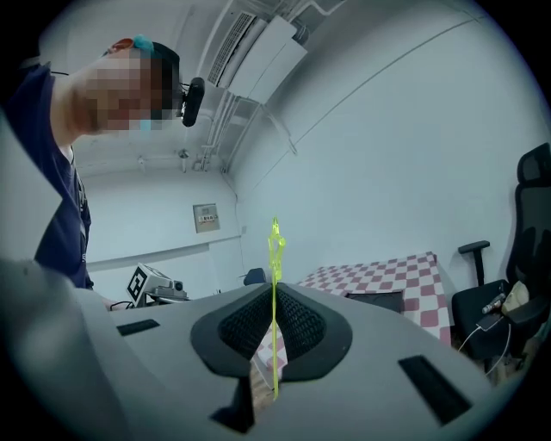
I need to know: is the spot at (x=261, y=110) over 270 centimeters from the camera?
No.
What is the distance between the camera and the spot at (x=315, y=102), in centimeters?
105.7 centimeters.
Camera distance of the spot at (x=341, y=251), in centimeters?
110.7 centimeters.
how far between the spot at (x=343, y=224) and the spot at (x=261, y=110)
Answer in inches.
78.4 inches.
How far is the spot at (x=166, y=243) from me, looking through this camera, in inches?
72.6 inches.
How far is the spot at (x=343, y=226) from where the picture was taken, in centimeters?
107.1 centimeters.
